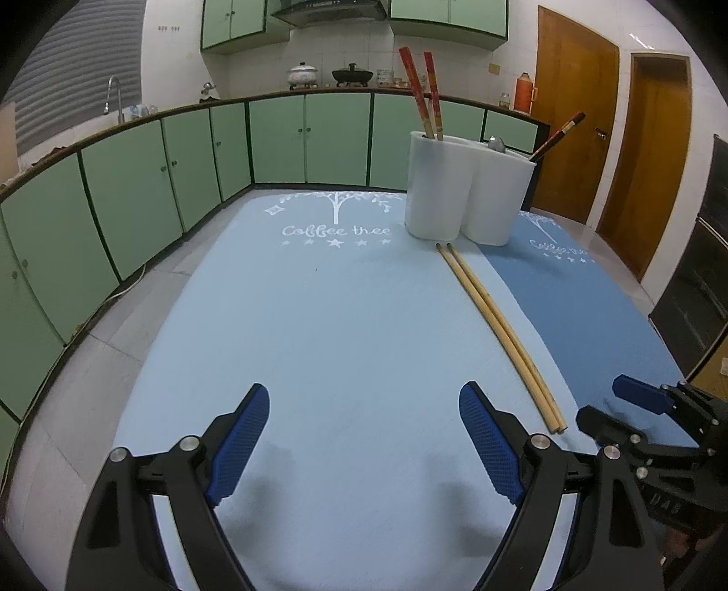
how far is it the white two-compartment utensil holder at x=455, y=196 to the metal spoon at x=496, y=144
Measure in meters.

about 0.117 m

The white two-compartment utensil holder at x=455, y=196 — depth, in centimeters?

about 28.2 cm

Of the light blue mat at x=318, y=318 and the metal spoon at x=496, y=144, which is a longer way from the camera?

the metal spoon

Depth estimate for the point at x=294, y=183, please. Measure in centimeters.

about 192.4 cm

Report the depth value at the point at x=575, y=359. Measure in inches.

about 7.5 in

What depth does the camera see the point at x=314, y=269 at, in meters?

about 0.265 m

